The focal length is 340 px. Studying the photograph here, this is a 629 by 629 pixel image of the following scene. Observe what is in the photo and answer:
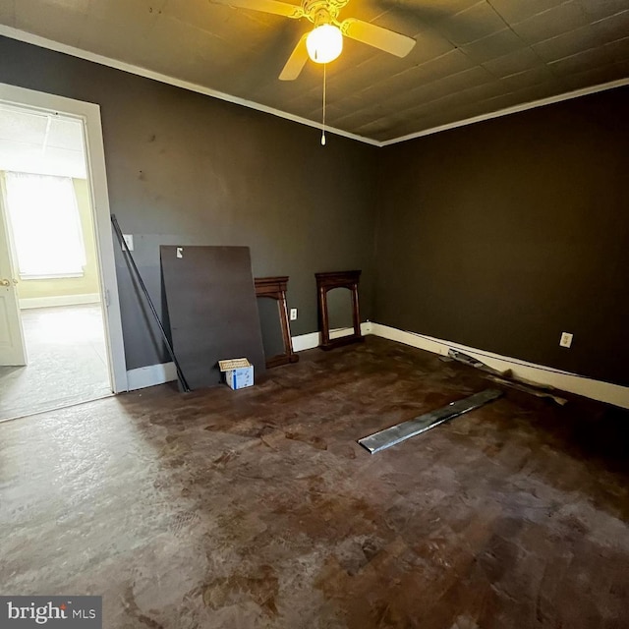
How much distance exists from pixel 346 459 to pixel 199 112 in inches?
116

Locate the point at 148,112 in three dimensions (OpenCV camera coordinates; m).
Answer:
(-1.29, -1.58, 2.67)

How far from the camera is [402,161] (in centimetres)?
412

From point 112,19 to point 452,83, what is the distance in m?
2.32

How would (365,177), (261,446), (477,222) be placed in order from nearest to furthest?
(261,446) < (477,222) < (365,177)

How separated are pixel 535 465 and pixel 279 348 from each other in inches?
94.9

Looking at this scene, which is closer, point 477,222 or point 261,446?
point 261,446

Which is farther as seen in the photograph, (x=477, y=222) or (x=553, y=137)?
(x=477, y=222)

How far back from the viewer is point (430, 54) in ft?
7.32

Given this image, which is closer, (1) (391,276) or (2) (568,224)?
(2) (568,224)

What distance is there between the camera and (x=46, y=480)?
5.99ft

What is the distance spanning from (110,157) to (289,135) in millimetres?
1709

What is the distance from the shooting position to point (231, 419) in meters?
2.47

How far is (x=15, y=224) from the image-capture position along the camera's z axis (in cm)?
598

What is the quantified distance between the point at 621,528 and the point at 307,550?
1494 mm

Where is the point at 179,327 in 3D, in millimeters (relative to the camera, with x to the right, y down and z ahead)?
(-1147, 113, 2902)

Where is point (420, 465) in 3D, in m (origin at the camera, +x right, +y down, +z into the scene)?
(0.63, 0.90, 2.03)

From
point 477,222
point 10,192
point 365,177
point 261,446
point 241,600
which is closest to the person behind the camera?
point 241,600

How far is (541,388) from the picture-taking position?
3.11m

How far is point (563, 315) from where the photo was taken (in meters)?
3.03

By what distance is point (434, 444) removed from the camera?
7.34 feet

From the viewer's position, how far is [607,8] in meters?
1.74

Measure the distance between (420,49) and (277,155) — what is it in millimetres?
1661
